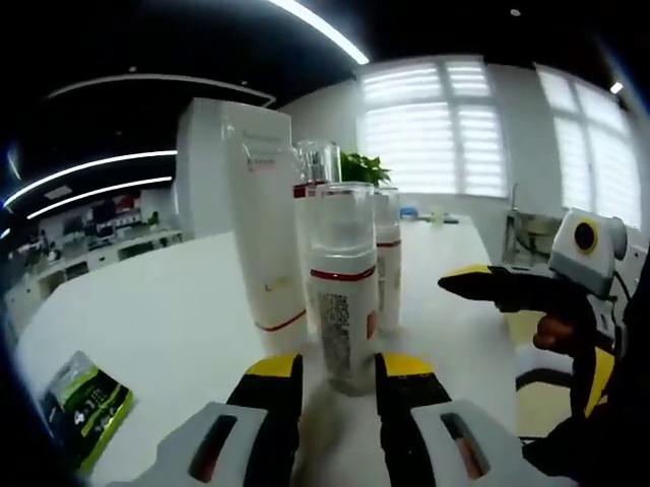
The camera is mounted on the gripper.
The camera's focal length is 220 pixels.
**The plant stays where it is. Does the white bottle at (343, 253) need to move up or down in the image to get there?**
Up

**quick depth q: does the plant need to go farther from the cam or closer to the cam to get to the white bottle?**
Closer

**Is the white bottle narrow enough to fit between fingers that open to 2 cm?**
No

